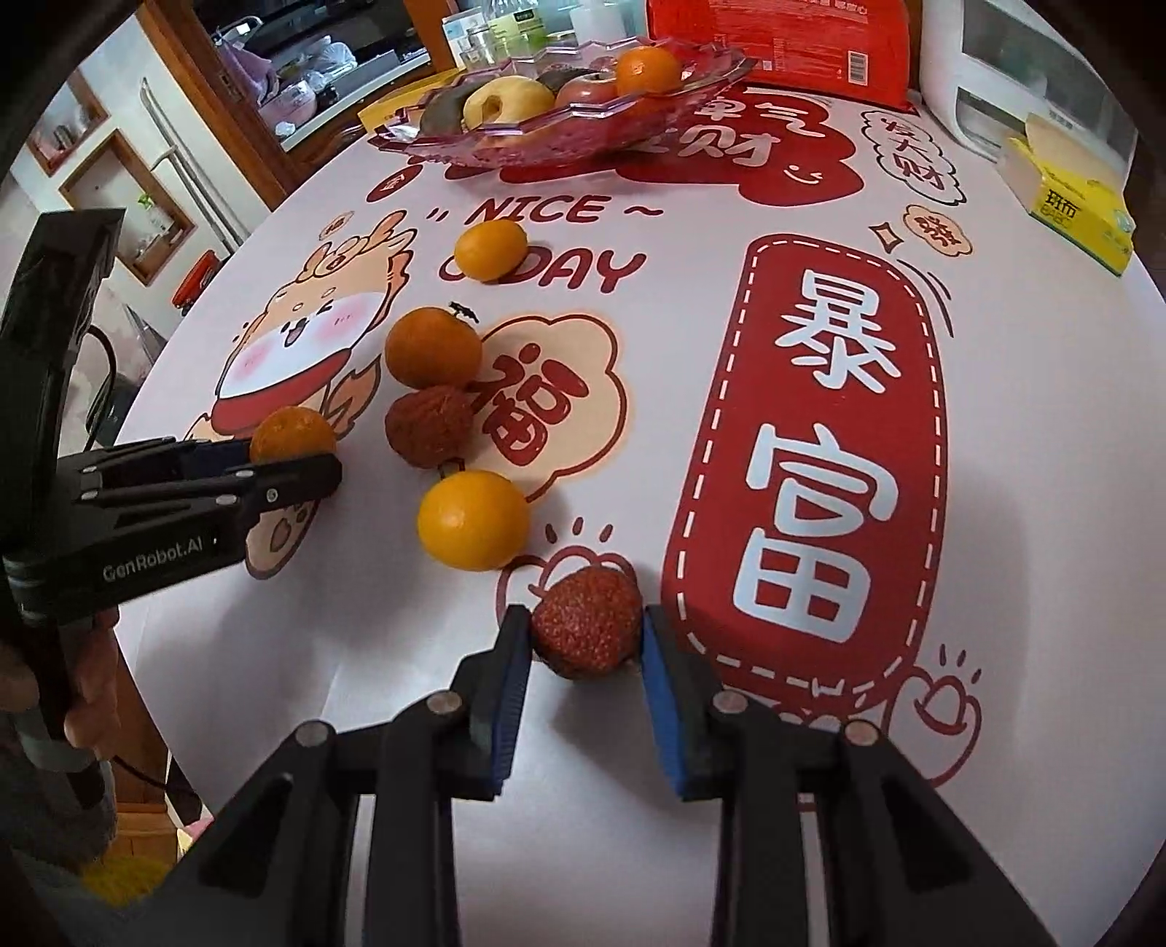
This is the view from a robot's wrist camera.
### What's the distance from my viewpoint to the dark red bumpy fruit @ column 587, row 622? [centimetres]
~10.7 centimeters.

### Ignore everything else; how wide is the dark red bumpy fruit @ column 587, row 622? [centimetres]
~2.8 centimeters.

